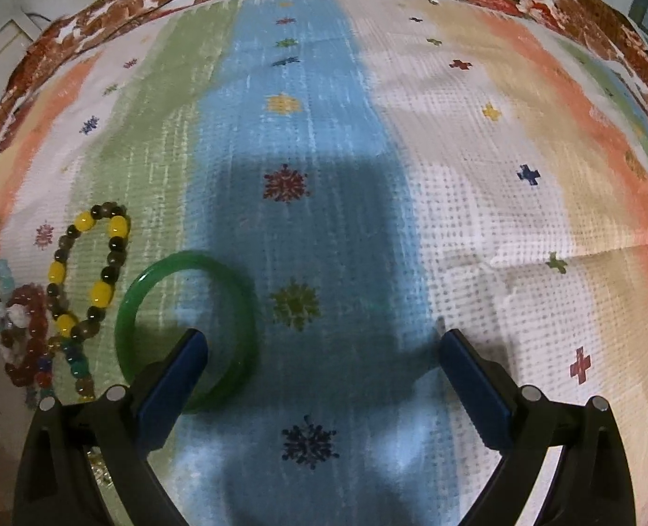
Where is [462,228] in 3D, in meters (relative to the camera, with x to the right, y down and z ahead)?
(0.066, -0.016, 0.126)

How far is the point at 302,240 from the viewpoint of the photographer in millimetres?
127

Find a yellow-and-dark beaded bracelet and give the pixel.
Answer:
(85, 269)

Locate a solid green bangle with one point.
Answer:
(187, 325)

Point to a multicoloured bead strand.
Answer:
(77,363)

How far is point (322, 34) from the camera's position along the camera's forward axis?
20.3 cm

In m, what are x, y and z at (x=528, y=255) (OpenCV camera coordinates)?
(0.104, -0.003, 0.120)

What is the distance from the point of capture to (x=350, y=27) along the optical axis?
20.8cm

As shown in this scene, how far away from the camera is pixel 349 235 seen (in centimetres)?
12.7

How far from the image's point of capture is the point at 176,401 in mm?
78

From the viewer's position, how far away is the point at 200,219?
0.13 m

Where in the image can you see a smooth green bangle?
[146, 288]

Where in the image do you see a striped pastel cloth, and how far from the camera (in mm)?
(419,184), 135 mm

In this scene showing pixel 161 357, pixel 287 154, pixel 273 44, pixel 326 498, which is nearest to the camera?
pixel 326 498

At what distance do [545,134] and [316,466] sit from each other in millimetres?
252

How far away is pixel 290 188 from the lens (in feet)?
0.45

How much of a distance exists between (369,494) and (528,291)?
11.6 centimetres

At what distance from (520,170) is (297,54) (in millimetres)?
189

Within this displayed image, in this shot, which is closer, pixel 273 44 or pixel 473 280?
pixel 473 280

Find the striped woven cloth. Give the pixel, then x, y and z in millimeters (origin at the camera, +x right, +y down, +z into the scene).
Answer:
(419, 213), at (45, -23, 129)

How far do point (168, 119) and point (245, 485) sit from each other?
22.2 centimetres

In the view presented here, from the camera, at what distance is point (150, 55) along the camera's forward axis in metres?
0.21

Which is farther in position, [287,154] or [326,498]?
[287,154]
